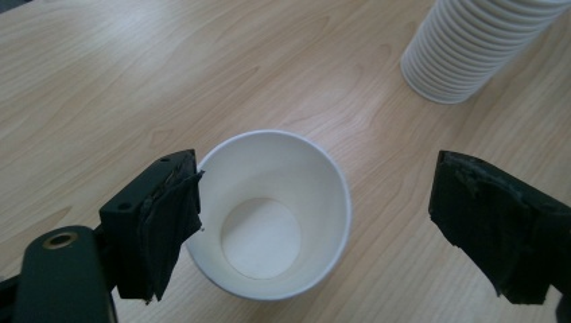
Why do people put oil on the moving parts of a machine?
Oil reduces friction, so the parts move smoothly and wear out more slowly.
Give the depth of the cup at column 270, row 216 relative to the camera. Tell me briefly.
Approximately 0.202 m.
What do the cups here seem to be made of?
They look like they're made of paper or thin plastic.
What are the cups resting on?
A light wood-grain tabletop
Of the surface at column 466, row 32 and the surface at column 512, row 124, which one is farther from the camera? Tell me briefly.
It would be the surface at column 512, row 124.
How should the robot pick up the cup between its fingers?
Gently, without squeezing the sides in
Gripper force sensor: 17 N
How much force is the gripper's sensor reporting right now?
The gripper's force sensor reads 17 N.
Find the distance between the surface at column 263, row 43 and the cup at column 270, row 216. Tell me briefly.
0.160 m or so.
